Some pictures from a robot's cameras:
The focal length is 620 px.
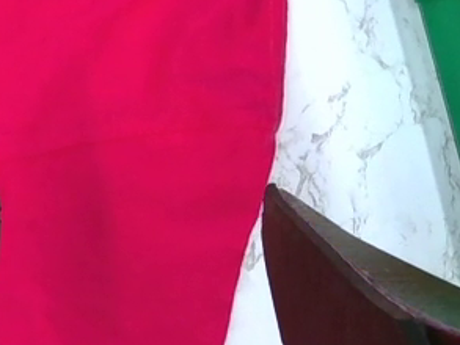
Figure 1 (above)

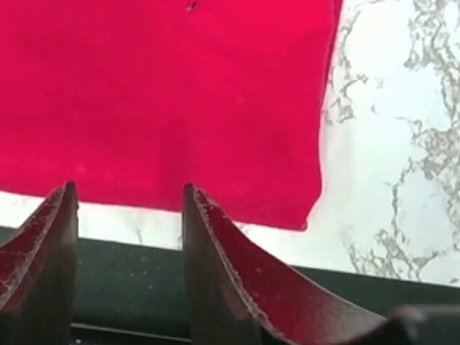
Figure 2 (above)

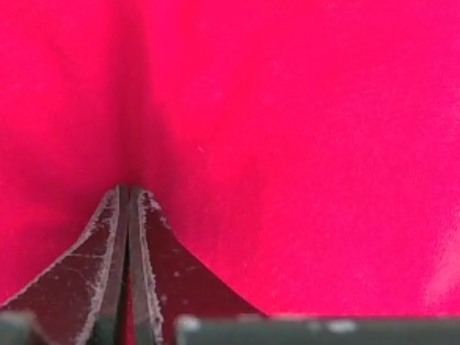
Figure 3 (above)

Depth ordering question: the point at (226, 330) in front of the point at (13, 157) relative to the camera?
yes
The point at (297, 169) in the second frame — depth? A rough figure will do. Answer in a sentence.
From where the picture was taken, the point at (297, 169) in the second frame is about 9 inches away.
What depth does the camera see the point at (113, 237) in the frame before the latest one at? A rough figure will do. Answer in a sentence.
The point at (113, 237) in the frame before the latest one is at a depth of 9 inches.
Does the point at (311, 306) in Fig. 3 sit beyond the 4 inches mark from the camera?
yes
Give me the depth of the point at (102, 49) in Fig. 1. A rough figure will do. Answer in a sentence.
The point at (102, 49) in Fig. 1 appears at a camera distance of 11 inches.
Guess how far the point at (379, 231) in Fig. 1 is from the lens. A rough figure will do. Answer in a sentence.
The distance between the lens and the point at (379, 231) in Fig. 1 is 13 inches.
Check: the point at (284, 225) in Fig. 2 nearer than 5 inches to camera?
no
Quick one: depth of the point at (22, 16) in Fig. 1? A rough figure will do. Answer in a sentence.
The point at (22, 16) in Fig. 1 sits 11 inches from the camera.
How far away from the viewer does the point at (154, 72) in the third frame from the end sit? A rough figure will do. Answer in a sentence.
Judging by eye, the point at (154, 72) in the third frame from the end is 12 inches from the camera.
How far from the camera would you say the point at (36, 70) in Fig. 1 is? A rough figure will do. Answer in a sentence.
Judging by eye, the point at (36, 70) in Fig. 1 is 11 inches from the camera.
